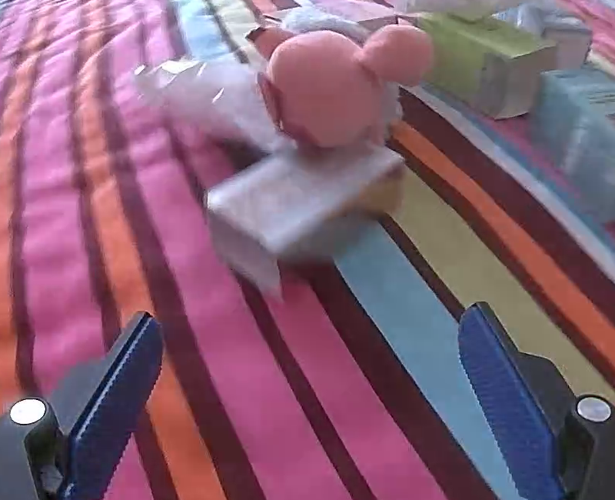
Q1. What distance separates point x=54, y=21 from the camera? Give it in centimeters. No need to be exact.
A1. From where the picture was taken, point x=54, y=21 is about 44 centimeters away.

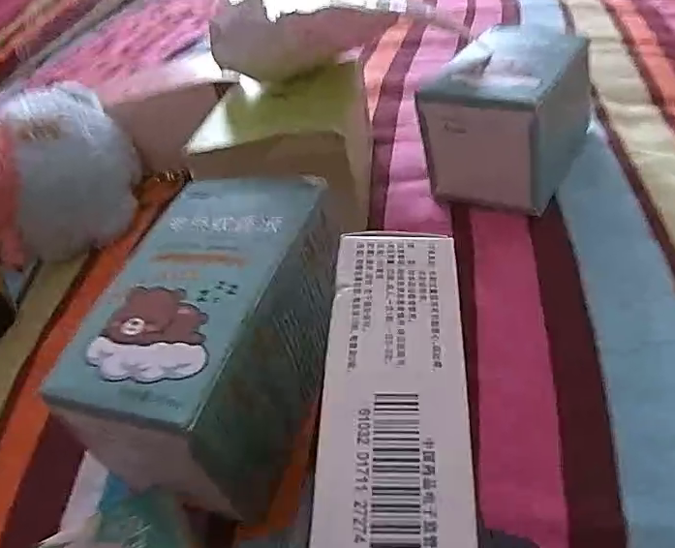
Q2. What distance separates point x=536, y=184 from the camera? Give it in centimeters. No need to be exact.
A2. From where the picture was taken, point x=536, y=184 is about 20 centimeters away.

